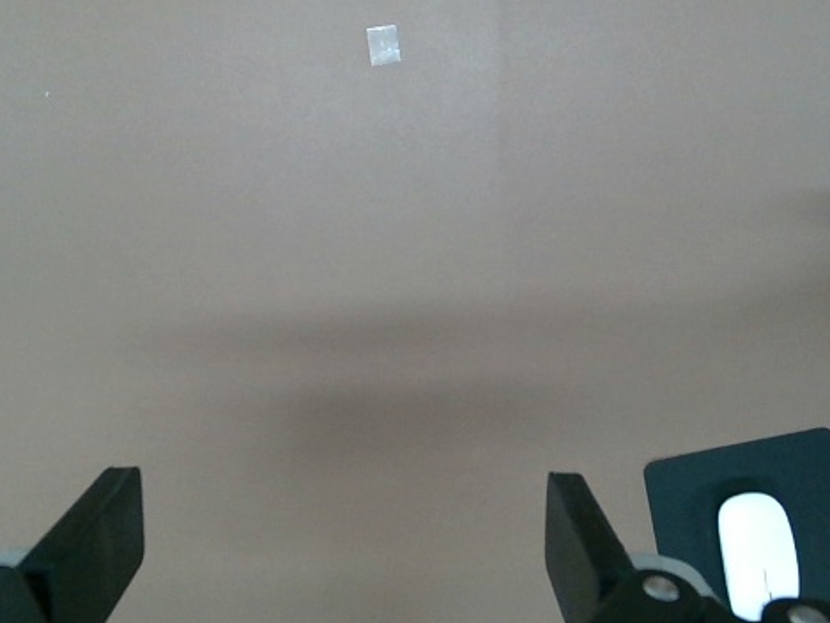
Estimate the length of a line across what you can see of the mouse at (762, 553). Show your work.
True size ≈ 6.1 cm
Edges: (722, 560), (795, 549)
Size in the image = √((795 - 722)² + (560 - 549)²) = 74 px
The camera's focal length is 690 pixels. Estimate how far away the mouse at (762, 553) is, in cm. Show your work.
Depth = focal length · true size / size in the image = 690 · 6.1 / 74 = 56.9 cm
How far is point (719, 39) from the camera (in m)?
0.55
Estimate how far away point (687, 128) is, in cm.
55.2
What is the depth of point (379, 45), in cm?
55.2
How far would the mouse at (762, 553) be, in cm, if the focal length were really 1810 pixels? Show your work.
Depth = focal length · true size / size in the image = 1810 · 6.1 / 74 = 149.2 cm
